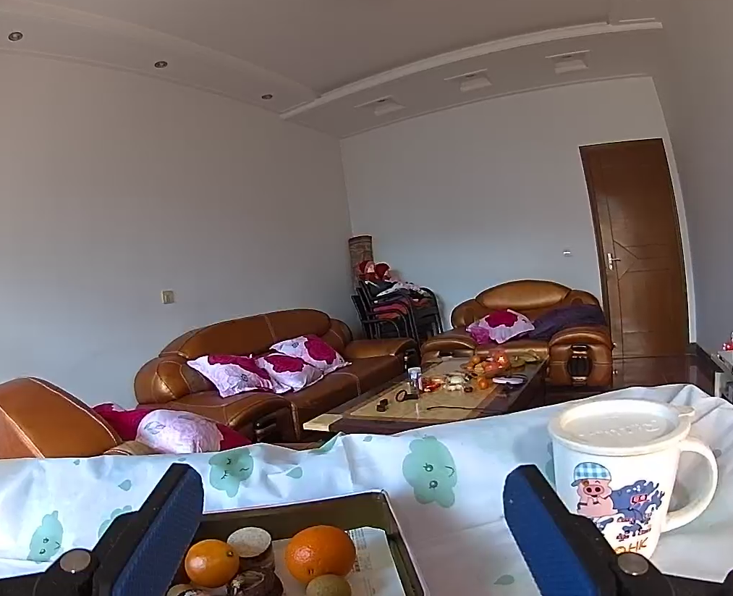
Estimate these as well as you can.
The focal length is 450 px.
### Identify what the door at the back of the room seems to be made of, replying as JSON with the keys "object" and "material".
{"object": "door", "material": "wood"}

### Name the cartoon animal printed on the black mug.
A pig, but the mug is white.

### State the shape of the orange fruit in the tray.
Round

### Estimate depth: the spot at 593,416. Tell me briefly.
About 0.28 m.

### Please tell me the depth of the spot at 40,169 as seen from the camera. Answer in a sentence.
The camera is 2.09 m from the spot at 40,169.

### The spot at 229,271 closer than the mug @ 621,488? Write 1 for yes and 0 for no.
0

